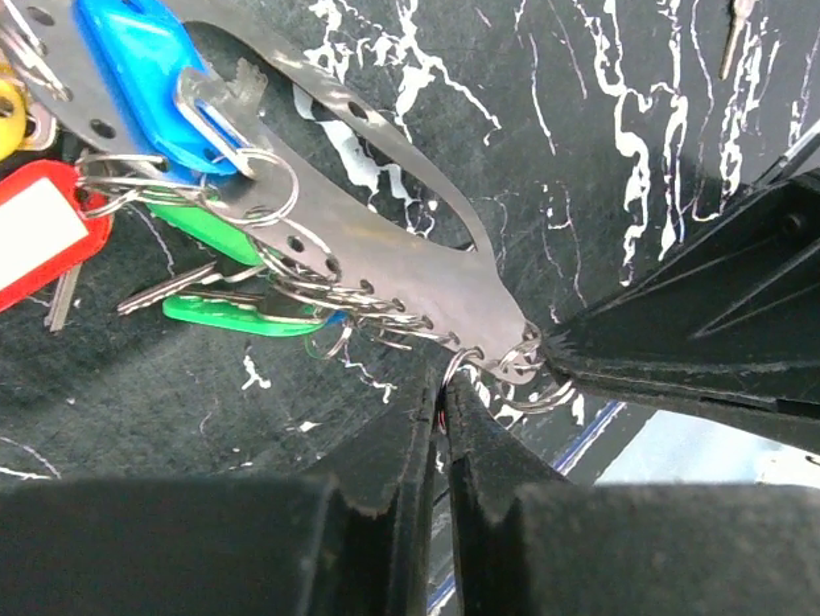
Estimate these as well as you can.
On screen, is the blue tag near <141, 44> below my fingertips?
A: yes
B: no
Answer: B
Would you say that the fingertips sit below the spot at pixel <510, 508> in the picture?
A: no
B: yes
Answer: A
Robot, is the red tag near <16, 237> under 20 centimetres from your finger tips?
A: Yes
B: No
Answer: A
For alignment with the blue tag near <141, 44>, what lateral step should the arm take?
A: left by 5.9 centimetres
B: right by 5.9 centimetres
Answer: A
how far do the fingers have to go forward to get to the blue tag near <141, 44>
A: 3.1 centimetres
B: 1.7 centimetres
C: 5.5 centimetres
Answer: A
